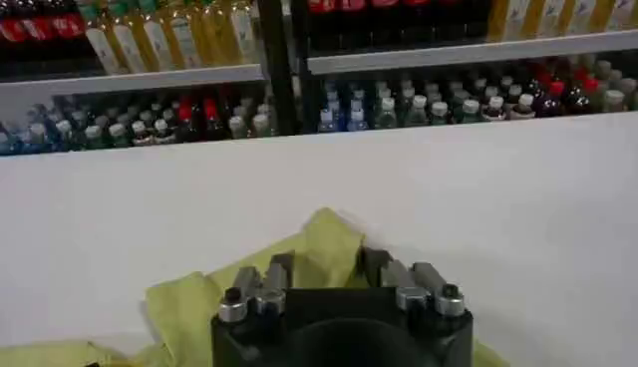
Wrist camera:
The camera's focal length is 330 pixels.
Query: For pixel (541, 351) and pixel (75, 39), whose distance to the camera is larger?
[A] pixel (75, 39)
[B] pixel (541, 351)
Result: [A]
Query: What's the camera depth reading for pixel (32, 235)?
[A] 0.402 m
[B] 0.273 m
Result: [B]
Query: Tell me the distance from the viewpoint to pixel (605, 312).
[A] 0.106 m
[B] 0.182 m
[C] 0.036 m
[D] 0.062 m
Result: [B]
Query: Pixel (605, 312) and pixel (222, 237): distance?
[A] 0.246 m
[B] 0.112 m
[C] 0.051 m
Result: [A]
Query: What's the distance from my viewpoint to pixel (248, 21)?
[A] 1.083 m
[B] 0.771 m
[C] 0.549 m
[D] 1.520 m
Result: [B]
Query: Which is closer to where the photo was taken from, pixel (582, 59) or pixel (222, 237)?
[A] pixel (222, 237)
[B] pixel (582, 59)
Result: [A]
